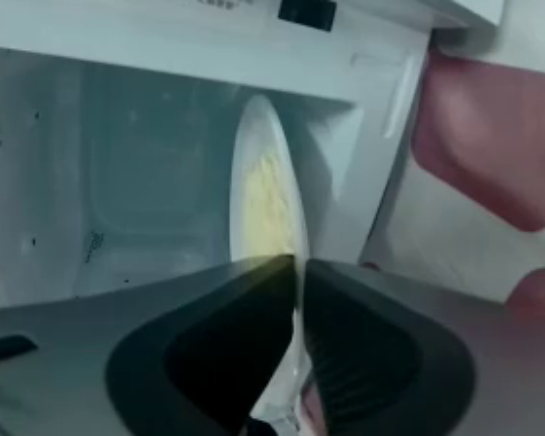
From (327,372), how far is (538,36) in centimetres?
14.9

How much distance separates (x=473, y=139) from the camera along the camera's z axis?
10.8cm

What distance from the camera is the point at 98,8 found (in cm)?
6.7

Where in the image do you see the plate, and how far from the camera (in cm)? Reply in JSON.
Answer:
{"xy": [259, 189], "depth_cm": 16.4}

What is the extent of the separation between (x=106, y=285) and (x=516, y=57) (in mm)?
428

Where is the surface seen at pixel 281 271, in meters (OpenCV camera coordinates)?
(0.003, 0.019, 0.111)

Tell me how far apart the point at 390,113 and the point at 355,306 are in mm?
87

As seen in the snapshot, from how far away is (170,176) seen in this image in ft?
1.24

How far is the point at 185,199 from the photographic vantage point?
0.40 meters

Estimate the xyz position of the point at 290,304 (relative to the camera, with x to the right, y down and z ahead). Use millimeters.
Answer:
(7, 34, 120)

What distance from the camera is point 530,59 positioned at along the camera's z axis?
0.249 feet

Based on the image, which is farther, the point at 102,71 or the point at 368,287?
the point at 102,71

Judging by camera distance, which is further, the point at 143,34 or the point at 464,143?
the point at 464,143

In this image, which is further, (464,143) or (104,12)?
(464,143)

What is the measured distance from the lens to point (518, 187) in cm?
9.4

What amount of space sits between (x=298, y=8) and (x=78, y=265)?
1.240 ft

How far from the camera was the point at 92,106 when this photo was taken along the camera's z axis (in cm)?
29.4

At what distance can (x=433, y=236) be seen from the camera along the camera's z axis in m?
0.14
